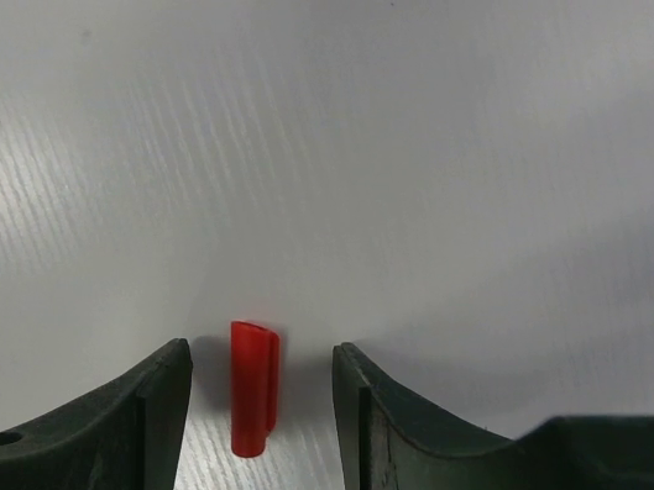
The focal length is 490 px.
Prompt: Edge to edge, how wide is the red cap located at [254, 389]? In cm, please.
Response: 1.5 centimeters

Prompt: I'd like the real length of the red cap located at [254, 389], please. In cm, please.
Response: 4.2 centimeters

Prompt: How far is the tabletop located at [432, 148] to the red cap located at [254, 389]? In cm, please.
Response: 8.8 centimeters

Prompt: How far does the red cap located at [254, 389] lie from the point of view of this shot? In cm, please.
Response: 14.7 centimeters

